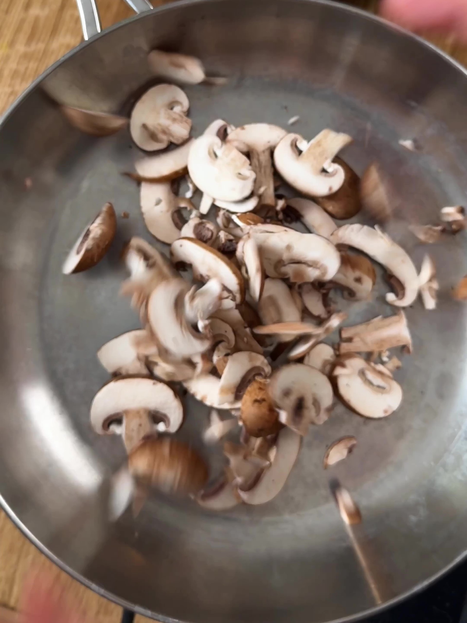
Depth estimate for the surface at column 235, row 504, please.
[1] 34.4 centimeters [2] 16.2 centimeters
[1]
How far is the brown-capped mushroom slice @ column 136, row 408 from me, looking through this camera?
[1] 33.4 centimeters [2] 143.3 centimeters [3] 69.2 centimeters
[1]
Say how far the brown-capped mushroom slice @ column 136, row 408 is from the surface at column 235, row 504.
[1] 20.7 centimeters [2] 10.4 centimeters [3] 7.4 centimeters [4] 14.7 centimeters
[3]
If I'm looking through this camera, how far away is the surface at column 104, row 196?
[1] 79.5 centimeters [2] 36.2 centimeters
[2]
